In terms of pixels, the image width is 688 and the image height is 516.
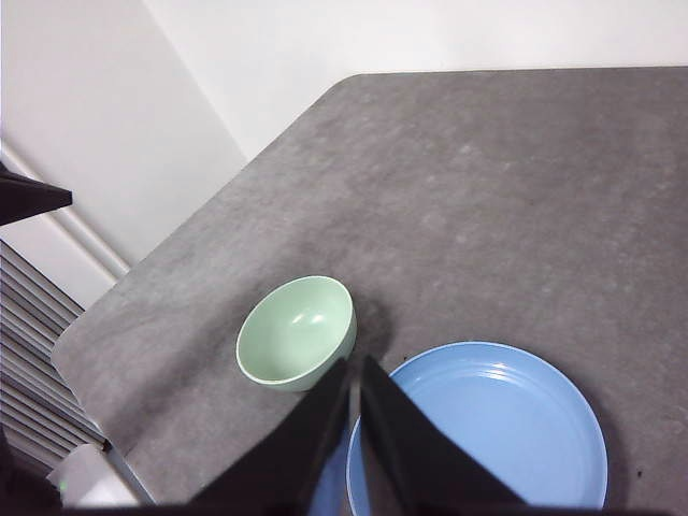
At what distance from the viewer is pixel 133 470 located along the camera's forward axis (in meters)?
0.53

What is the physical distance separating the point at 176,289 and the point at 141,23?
3.085 feet

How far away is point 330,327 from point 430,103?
461mm

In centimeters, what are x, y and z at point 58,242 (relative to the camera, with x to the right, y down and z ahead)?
(-81.8, -3.9, 135.6)

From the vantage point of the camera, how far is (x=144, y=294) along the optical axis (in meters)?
0.76

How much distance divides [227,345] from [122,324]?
22.3cm

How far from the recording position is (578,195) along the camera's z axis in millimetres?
548

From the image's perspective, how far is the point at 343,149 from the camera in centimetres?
83.2

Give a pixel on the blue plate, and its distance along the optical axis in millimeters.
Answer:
[484,430], 407 millimeters

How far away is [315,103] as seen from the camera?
100.9 cm

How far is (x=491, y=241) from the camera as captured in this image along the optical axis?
553 millimetres

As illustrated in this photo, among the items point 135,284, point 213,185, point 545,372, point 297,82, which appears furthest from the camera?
point 213,185

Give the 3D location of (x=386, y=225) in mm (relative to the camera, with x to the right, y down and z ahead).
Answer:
(45, -42, 647)

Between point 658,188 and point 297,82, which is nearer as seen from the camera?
point 658,188

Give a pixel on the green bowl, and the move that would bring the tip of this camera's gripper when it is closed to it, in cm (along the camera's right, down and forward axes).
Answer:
(297, 330), offset (-6.7, 5.8, 45.2)

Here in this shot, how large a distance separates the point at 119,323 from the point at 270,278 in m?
0.26

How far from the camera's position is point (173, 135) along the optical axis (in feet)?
4.82

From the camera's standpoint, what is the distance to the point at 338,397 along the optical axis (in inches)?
3.87

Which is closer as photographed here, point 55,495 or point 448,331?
point 448,331
